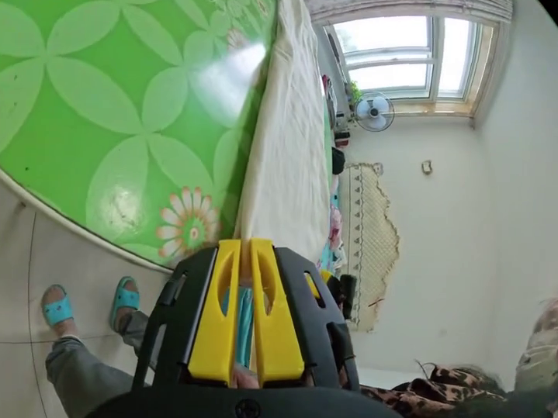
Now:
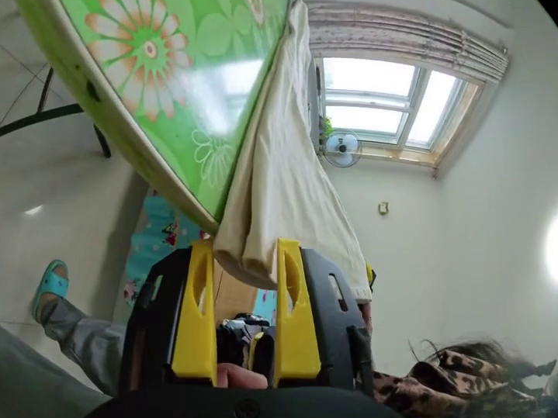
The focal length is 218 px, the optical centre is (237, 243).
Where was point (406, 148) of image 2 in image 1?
[439, 100]
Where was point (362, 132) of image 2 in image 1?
[392, 90]
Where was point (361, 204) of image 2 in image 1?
[403, 166]
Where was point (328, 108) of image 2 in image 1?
[351, 73]
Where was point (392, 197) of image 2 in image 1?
[434, 154]
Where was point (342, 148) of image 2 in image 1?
[374, 112]
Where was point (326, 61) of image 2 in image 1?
[336, 27]
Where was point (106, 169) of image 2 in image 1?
hidden
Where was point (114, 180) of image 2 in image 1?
hidden
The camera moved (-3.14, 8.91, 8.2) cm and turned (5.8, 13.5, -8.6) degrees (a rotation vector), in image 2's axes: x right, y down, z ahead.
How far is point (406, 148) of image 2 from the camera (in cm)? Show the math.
Same point in image 1: (439, 100)
Lens distortion: too large to triangulate
Estimated depth ~ 271.9 cm
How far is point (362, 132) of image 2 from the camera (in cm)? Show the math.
Same point in image 1: (392, 90)
Lens distortion: too large to triangulate
Estimated depth ~ 284.1 cm
